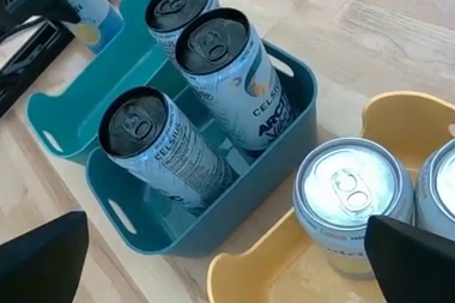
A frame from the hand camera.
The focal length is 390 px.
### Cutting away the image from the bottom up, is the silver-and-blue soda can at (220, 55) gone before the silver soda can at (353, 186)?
no

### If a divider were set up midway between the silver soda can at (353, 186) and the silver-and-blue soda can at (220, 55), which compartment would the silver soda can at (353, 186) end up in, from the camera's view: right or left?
right

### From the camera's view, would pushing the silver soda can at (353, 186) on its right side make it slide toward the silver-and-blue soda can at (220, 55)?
yes

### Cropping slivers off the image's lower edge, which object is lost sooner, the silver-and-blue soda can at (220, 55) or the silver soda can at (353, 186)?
the silver soda can

